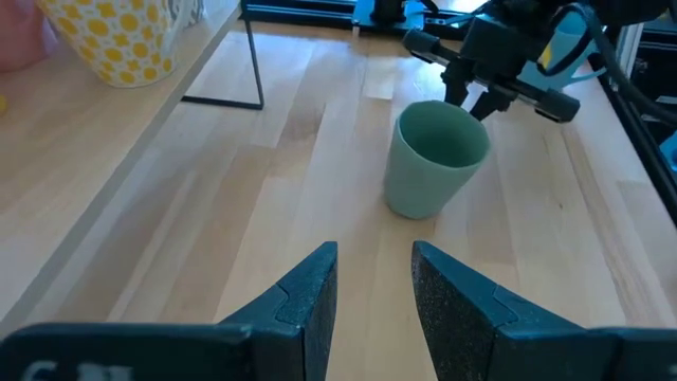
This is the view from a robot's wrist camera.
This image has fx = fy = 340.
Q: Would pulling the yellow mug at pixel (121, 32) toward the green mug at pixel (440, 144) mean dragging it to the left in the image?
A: no
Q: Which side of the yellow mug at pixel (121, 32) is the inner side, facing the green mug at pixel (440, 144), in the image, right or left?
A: right
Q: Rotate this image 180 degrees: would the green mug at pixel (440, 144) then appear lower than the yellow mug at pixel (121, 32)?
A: no
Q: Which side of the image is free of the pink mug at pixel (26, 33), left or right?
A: right
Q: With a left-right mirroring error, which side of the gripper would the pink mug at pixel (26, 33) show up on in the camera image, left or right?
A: right
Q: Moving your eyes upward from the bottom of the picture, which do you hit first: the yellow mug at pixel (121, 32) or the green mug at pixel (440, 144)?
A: the green mug
